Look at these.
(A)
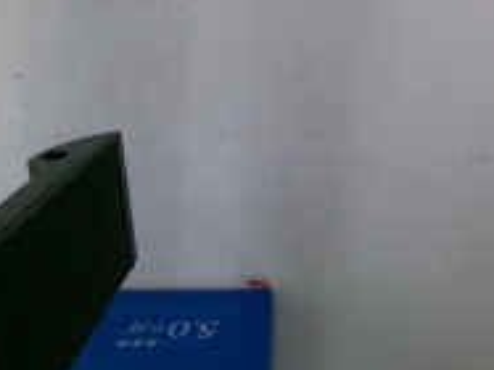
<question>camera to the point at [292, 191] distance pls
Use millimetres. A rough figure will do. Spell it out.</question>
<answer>Two hundred twenty-seven millimetres.</answer>
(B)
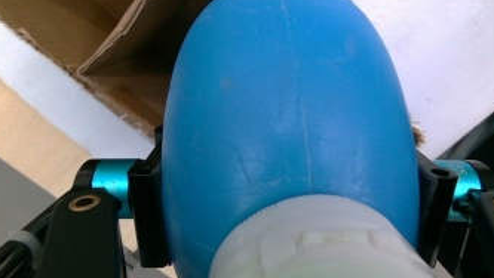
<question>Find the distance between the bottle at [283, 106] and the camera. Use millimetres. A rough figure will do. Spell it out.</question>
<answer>Seventy-three millimetres.</answer>
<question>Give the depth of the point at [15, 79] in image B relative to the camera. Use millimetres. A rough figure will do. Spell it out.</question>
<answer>Three hundred ten millimetres.</answer>
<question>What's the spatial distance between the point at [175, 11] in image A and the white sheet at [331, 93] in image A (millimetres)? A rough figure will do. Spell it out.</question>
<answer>Sixty-three millimetres.</answer>
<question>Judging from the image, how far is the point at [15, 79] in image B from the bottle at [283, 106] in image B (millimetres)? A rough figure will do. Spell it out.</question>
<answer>Three hundred thirty-five millimetres.</answer>
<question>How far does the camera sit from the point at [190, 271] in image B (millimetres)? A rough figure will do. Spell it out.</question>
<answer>Seventy-six millimetres.</answer>
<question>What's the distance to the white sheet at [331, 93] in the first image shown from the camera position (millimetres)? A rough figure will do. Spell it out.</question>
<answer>Two hundred twelve millimetres.</answer>
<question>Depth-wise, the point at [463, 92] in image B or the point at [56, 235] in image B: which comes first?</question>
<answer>The point at [56, 235] in image B.</answer>
